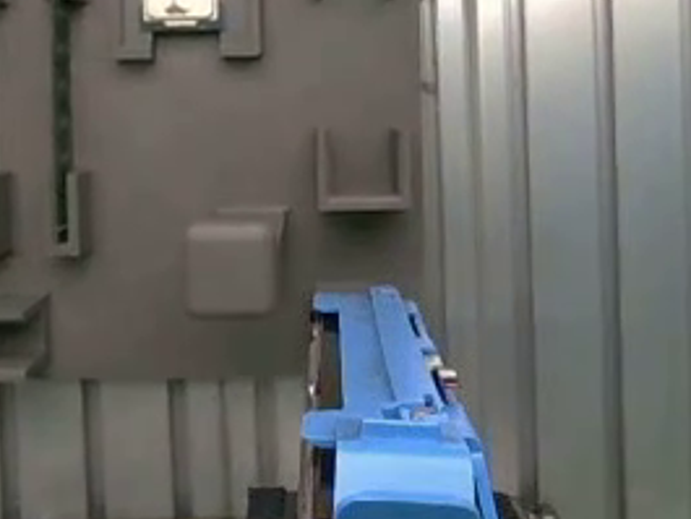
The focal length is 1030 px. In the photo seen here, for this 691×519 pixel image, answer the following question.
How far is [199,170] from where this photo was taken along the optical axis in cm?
45.6

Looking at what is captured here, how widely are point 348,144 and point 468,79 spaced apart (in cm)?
6.3

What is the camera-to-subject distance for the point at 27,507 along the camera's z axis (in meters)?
0.484

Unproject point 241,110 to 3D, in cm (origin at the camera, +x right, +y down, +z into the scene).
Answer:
(-4.6, -6.6, 45.2)

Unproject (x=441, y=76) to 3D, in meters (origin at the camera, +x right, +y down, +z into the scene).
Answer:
(0.044, -0.083, 0.462)

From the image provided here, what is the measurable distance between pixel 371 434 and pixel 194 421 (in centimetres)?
34.9

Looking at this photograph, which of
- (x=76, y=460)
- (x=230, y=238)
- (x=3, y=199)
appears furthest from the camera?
(x=76, y=460)

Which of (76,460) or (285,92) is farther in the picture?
(76,460)

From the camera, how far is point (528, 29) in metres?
0.460

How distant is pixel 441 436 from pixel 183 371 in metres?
0.340

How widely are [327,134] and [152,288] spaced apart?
0.104 m

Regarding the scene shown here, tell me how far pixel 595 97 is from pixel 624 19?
0.123 feet

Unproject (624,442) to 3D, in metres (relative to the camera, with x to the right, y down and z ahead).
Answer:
(0.128, 0.082, 0.488)

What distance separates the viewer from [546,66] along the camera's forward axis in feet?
1.519

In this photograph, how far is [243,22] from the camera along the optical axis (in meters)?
0.438

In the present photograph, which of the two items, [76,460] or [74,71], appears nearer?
[74,71]

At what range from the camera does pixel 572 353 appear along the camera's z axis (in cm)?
48.2

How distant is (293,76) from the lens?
0.451 m

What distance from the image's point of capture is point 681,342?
18.98 inches

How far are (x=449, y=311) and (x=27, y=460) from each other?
20.5cm

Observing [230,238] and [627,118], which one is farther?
[627,118]

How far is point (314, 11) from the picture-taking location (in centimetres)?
44.7

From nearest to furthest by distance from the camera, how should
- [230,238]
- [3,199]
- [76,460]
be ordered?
[230,238]
[3,199]
[76,460]
